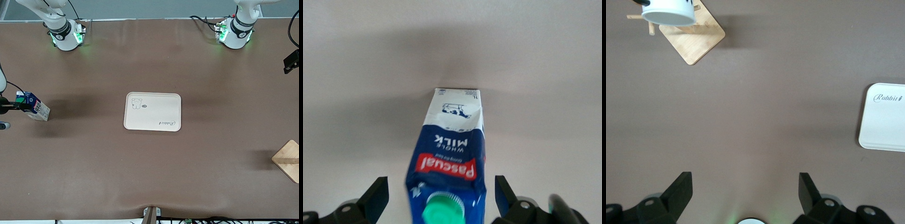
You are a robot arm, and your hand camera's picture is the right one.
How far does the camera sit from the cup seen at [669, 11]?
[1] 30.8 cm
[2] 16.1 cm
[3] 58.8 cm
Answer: 1
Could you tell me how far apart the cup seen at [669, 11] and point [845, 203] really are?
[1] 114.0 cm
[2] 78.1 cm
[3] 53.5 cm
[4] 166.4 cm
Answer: 2
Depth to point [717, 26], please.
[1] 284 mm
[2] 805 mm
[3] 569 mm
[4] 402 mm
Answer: 3
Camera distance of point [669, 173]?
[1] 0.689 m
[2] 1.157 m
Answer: 1
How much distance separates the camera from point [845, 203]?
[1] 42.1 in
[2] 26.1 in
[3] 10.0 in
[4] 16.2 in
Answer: 2
